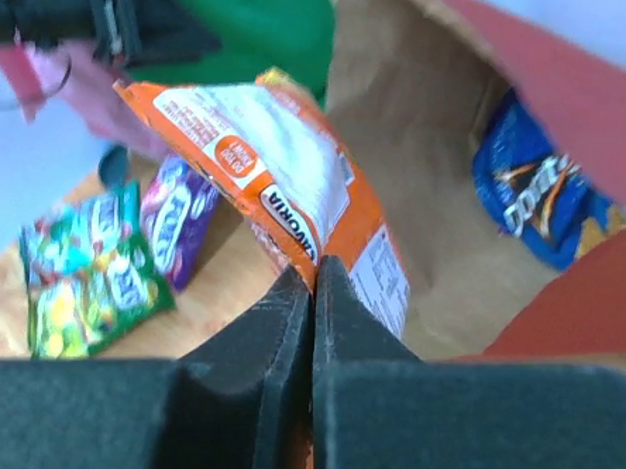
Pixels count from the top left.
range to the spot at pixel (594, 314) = 28.3 centimetres
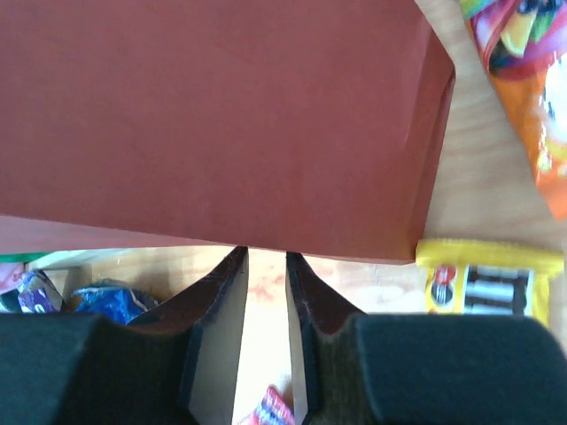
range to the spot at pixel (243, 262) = 12.8 centimetres
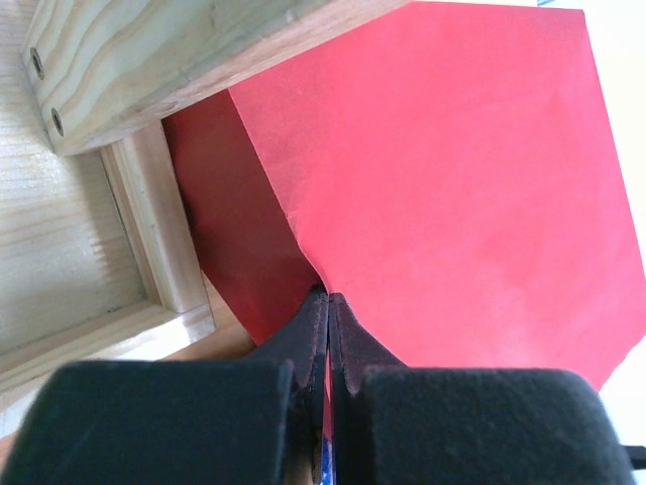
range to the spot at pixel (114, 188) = 19.0 centimetres
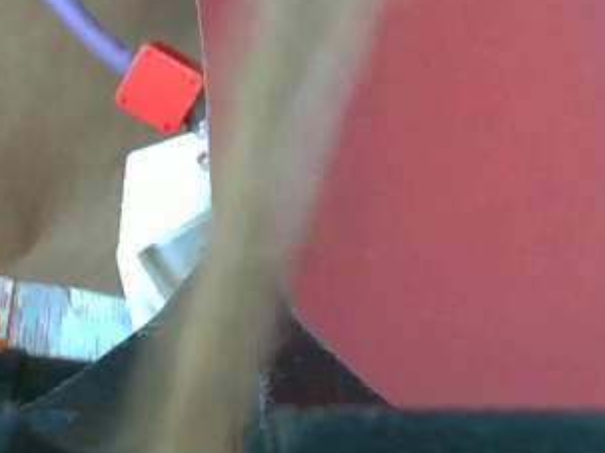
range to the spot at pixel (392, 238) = 17.0 centimetres
